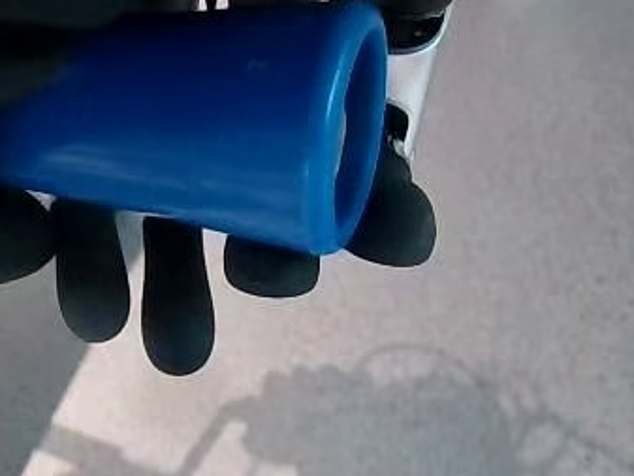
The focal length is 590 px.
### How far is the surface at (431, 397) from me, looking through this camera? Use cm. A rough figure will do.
Approximately 46 centimetres.

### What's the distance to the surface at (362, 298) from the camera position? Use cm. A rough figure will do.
The depth is 52 centimetres.

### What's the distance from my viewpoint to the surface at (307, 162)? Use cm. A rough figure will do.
8 centimetres.

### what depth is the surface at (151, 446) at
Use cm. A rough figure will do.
Maybe 42 centimetres.

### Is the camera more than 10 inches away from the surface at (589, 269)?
Yes.

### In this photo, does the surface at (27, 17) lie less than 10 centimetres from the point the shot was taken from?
Yes.

